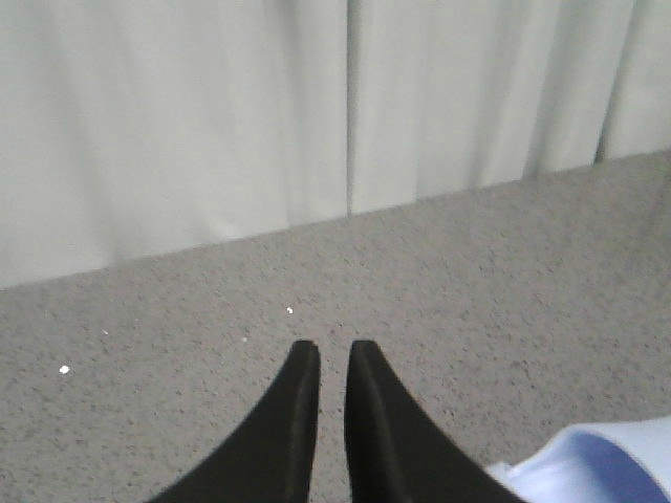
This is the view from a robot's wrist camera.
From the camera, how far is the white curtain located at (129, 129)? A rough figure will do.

18 inches.

